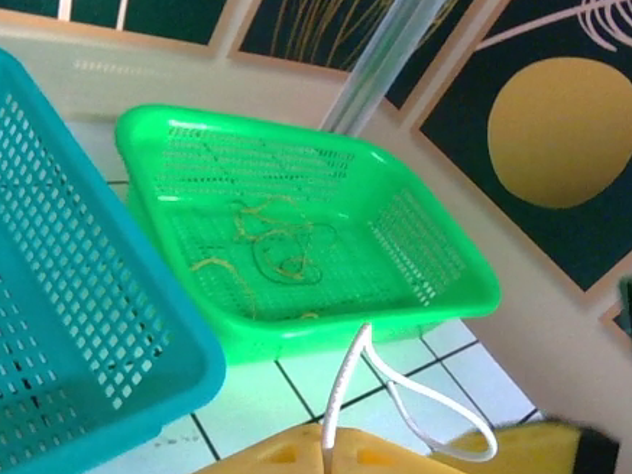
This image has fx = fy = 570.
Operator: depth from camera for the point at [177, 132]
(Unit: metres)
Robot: 0.539 m
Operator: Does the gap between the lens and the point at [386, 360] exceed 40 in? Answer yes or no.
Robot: no
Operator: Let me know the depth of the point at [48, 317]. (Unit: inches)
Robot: 16.1 in
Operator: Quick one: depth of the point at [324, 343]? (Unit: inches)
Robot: 20.0 in
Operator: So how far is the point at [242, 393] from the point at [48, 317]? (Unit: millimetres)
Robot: 159 mm
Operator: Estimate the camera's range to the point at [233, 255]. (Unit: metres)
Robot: 0.572 m
